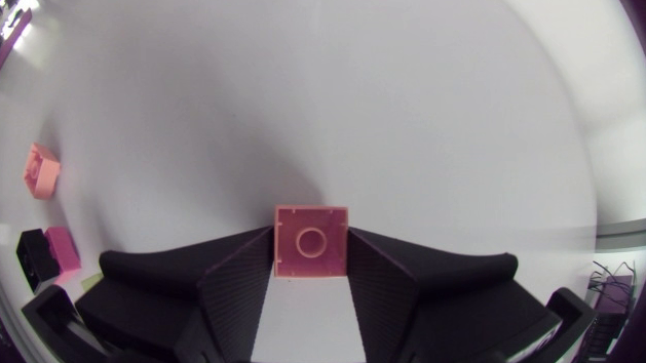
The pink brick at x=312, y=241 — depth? roughly 9.4 cm
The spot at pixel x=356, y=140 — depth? roughly 13.0 cm
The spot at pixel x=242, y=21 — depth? roughly 12.6 cm
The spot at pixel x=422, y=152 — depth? roughly 13.8 cm
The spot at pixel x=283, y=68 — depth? roughly 12.7 cm
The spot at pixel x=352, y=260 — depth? roughly 8.6 cm
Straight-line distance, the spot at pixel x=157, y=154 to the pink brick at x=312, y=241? roughly 9.8 cm
